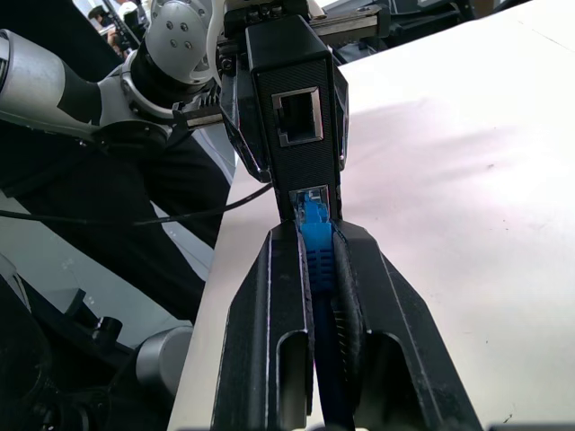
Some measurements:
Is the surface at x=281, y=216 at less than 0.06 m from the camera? No
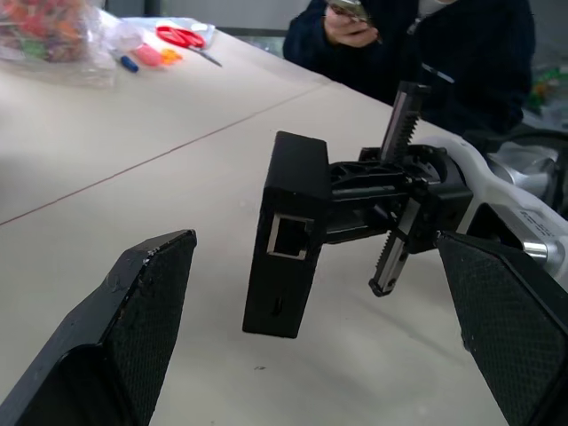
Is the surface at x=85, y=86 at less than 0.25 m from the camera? No
